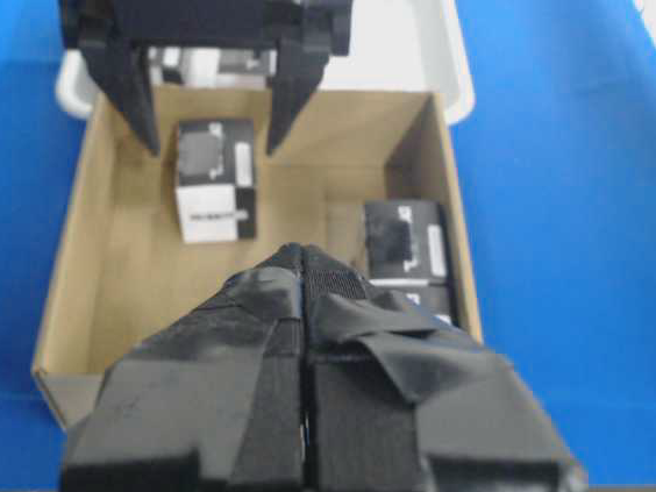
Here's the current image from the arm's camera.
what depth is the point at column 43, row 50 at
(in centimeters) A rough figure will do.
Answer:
~54 centimeters
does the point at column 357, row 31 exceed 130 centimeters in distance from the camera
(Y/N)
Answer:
N
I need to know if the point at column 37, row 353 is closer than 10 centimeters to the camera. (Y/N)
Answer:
N
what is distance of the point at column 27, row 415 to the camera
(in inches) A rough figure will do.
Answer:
~15 inches
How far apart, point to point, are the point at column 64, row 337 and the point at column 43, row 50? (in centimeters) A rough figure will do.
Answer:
~28 centimeters
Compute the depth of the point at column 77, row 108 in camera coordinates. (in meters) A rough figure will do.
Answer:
~0.46 meters
